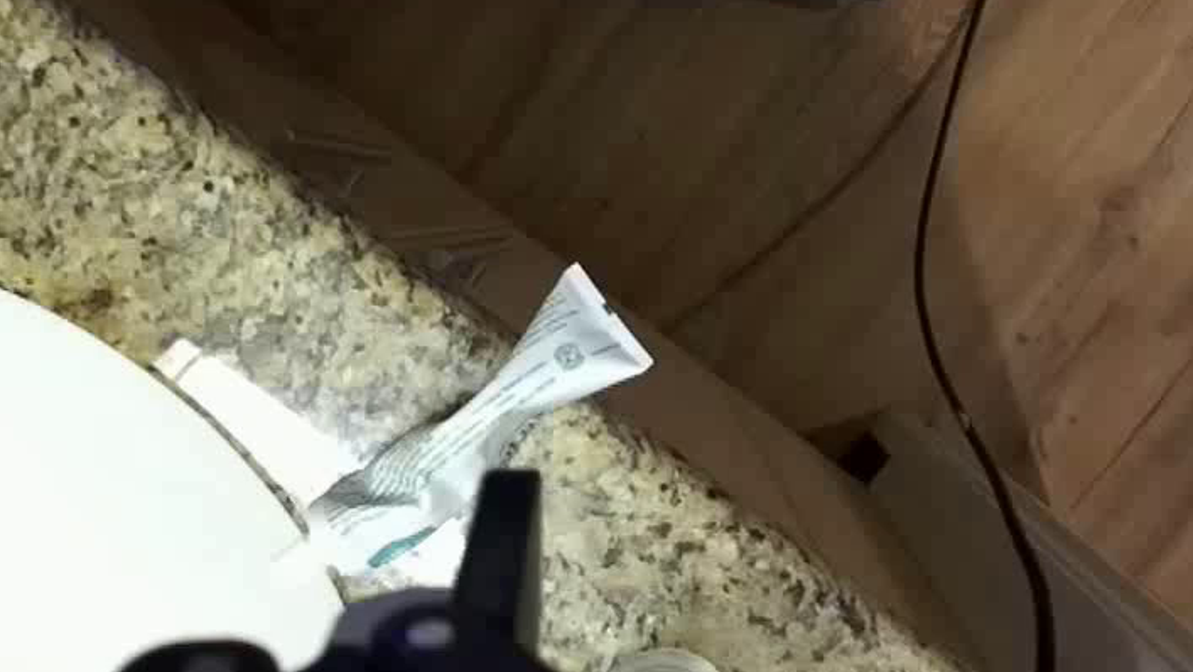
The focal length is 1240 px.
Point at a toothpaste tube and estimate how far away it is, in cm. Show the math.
Position in the image: (380, 510)
Opposite edges: (318, 547), (613, 314)
Apparent span = sqrt((613 - 318)^2 + (547 - 314)^2) = 376 px
Actual span: about 14.1 cm
Distance = focal length * actual span / apparent span = 1240 * 14.1 / 376 = 46.5 cm
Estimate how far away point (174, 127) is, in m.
0.47
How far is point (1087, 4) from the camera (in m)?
1.31
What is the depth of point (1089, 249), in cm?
135.1
